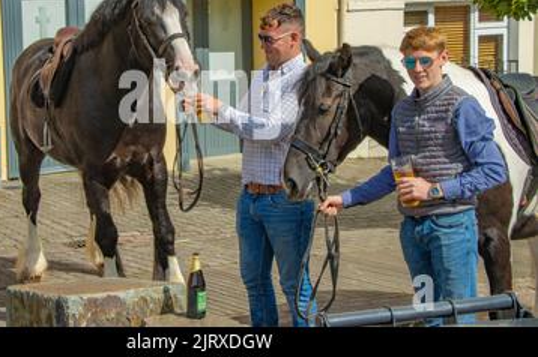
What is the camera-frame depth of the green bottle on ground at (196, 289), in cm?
465.6
